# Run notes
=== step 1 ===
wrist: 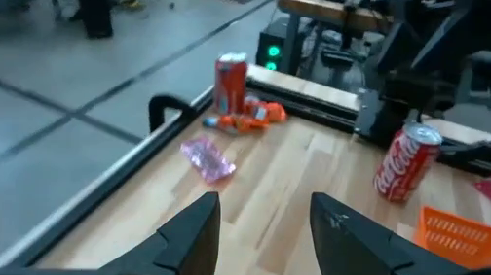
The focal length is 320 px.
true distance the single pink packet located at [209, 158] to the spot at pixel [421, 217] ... 0.338m
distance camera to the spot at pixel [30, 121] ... 1.964m
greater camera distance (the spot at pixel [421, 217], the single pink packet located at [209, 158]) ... The single pink packet located at [209, 158]
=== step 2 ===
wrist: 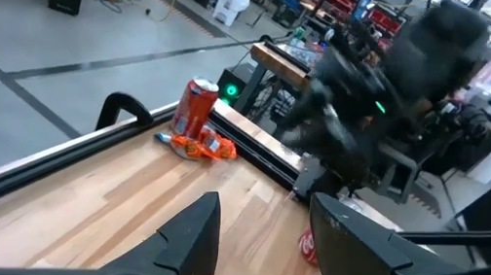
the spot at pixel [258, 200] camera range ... 0.624m
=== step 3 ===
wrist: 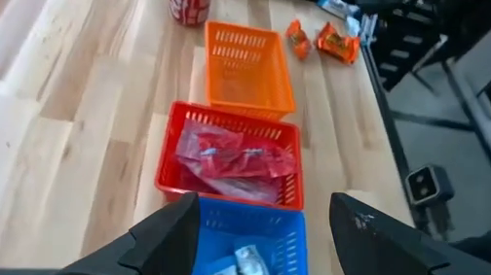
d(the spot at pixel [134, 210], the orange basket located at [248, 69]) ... 0.279m
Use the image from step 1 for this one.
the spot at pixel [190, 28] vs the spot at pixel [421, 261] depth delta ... 3.491m
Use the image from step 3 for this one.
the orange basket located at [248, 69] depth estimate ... 0.503m
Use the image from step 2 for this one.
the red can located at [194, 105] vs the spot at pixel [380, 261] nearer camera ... The spot at pixel [380, 261]
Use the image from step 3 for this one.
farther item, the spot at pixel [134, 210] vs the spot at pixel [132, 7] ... The spot at pixel [132, 7]
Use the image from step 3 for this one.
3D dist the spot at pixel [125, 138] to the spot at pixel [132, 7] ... 0.251m
